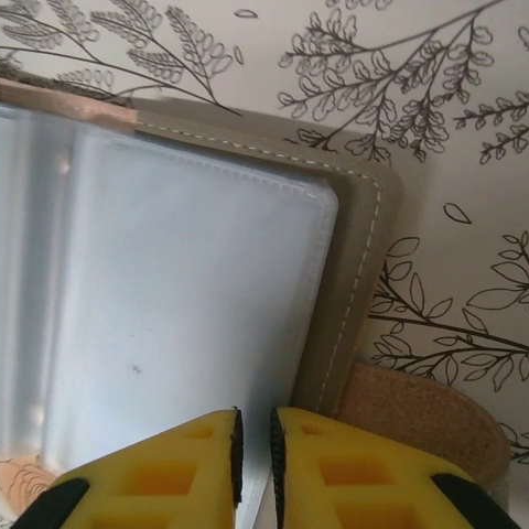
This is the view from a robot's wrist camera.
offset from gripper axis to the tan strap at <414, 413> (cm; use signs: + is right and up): +3.3, +0.6
